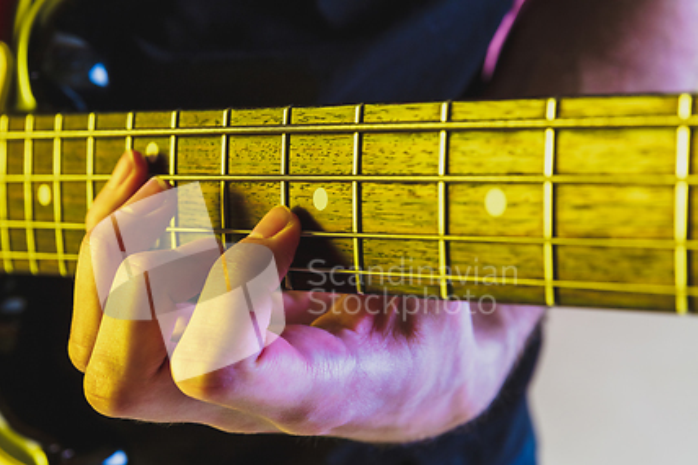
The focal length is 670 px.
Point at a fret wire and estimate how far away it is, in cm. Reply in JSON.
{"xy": [682, 204], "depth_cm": 14.6}
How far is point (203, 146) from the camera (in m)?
0.205
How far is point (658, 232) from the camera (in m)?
0.149
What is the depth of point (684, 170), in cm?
14.6
